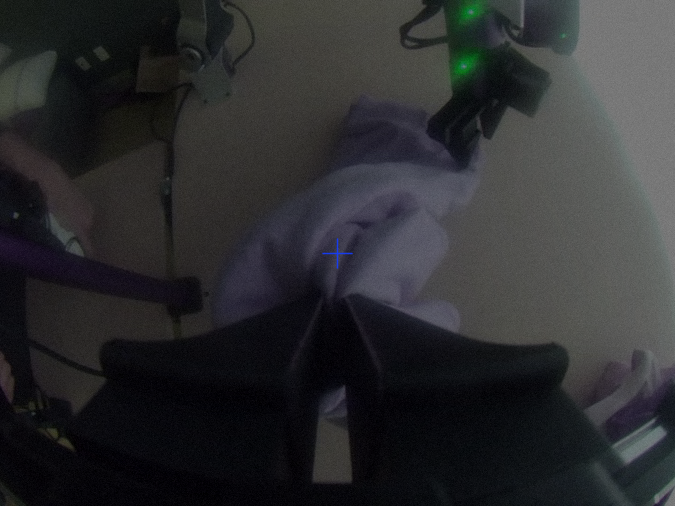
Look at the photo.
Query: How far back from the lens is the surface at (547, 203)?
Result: 36.4cm.
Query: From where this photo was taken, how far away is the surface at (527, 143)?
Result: 38.3cm.
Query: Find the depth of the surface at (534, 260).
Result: 35.2cm.
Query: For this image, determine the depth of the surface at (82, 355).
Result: 37.9cm.
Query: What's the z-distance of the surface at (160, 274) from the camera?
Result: 39.2cm.
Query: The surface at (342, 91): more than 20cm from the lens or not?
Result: Yes.
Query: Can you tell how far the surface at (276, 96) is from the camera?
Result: 43.2cm.
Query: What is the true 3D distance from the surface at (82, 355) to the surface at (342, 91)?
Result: 58.5cm.
